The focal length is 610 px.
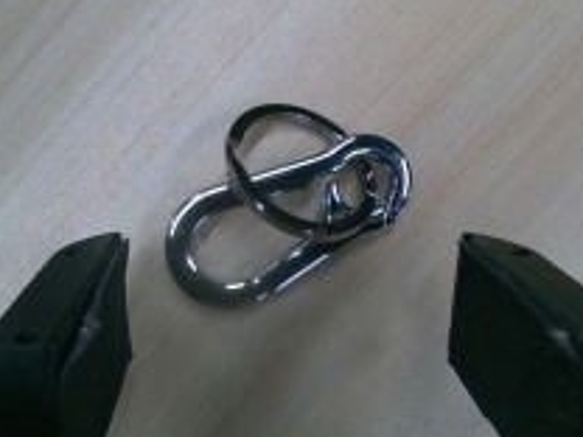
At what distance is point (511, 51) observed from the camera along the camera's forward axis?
0.429 feet

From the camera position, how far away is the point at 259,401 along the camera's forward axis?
0.381 ft

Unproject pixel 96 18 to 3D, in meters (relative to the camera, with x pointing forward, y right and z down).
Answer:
(0.118, -0.039, -0.040)

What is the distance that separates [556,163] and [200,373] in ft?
0.274

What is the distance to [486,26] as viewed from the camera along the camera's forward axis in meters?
0.130

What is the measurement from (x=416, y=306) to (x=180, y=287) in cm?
4.7

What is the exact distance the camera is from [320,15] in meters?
0.125

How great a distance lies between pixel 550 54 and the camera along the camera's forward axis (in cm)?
13.2

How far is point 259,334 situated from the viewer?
0.117m

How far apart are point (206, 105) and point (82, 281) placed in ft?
0.175

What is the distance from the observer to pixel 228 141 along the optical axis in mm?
118

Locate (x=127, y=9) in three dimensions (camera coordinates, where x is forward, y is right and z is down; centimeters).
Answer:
(11.9, -3.3, -4.2)

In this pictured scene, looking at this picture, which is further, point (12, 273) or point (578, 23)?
point (578, 23)

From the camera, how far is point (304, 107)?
12.3 centimetres

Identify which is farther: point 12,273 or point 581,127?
point 581,127

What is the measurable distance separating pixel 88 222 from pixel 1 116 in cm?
2.7
